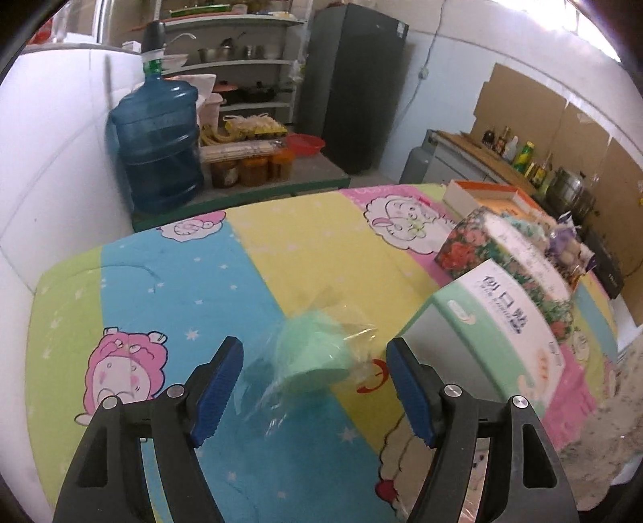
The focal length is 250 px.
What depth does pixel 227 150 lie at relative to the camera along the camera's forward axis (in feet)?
2.273

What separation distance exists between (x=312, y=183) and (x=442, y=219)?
66.3 cm

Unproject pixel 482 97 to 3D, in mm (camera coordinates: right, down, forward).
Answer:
(1111, -1189, 1053)

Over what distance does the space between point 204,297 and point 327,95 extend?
1.807 meters

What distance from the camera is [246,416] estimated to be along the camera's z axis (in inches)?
4.53

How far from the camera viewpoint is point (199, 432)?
60 millimetres

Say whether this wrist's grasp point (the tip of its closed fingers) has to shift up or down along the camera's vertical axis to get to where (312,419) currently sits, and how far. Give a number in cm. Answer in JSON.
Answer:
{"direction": "down", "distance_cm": 4.4}

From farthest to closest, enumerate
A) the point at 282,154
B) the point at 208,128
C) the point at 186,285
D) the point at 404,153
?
1. the point at 404,153
2. the point at 208,128
3. the point at 282,154
4. the point at 186,285

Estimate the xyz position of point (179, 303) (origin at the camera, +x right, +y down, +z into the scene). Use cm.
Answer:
(-9.4, 2.0, 15.1)

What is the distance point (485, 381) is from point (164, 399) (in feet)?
0.415

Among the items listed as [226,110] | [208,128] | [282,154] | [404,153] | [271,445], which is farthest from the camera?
[404,153]

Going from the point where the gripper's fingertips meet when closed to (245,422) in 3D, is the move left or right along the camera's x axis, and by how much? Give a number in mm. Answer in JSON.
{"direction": "left", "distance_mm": 38}

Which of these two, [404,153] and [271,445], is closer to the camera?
[271,445]

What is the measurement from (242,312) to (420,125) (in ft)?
6.969

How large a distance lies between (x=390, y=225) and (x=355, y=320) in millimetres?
121

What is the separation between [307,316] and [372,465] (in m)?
0.093

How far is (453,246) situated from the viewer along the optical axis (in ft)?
0.634

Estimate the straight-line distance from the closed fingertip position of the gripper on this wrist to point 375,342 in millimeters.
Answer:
48

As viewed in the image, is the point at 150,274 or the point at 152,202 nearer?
the point at 150,274

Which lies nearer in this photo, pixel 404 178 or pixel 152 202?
pixel 152 202

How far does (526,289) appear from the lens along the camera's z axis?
5.73 inches

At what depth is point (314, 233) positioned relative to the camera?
21.6 cm

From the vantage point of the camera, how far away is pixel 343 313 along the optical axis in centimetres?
16.7

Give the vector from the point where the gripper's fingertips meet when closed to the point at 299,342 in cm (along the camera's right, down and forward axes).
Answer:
(-0.7, -0.4, -2.0)

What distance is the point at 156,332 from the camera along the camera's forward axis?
0.135 m

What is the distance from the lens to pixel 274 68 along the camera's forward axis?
4.749ft

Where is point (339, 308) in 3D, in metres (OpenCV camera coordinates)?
(0.016, 0.023, 0.169)
